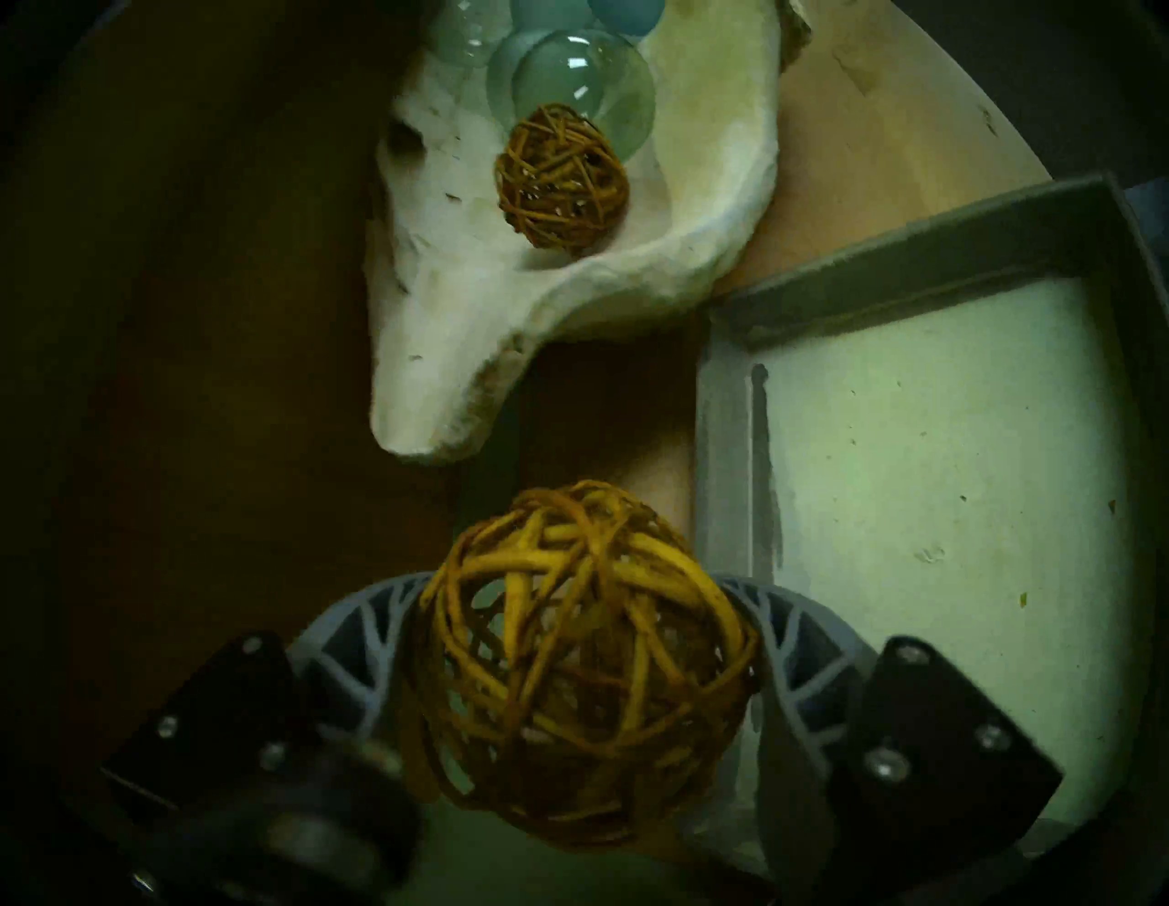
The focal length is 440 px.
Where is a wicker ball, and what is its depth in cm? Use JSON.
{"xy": [562, 184], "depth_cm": 23.2}
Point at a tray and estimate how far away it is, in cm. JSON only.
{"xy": [931, 432], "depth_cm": 18.7}
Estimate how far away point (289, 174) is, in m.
0.35
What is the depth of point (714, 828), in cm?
17.8
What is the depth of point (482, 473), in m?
0.41
